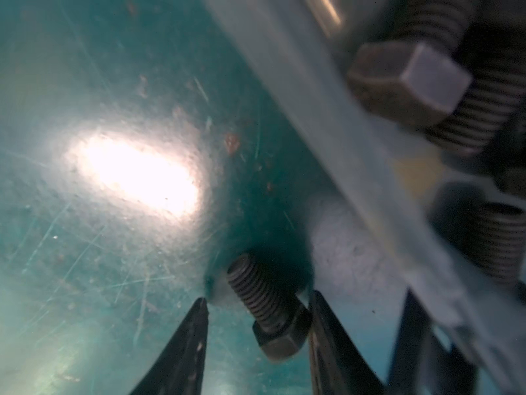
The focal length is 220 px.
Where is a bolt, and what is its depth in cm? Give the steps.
Position in the image: (283, 317)
Edges: (231, 264), (300, 349)
Size in the image = √((300 - 231)² + (349 - 264)²) = 109 px
Physical size ≈ 4.0 cm
Distance from the camera = focal length · physical size / size in the image = 220 · 4.0 / 109 = 8.1 cm
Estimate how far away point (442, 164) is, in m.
0.07
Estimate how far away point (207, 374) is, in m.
0.12
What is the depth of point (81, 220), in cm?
8.4
